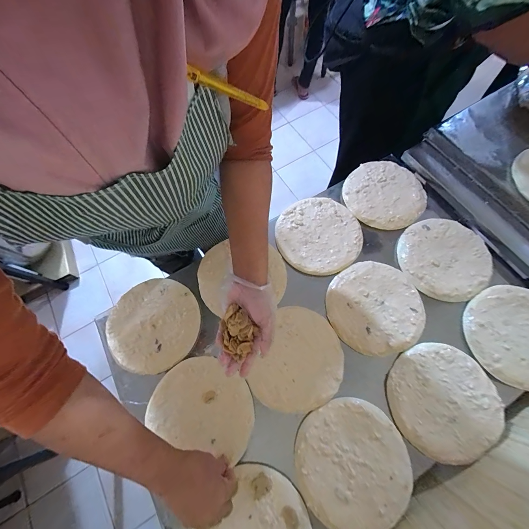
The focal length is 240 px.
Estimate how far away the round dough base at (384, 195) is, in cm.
62.3
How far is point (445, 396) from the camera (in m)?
0.457
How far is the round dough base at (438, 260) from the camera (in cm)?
56.3
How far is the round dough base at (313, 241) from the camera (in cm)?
60.2
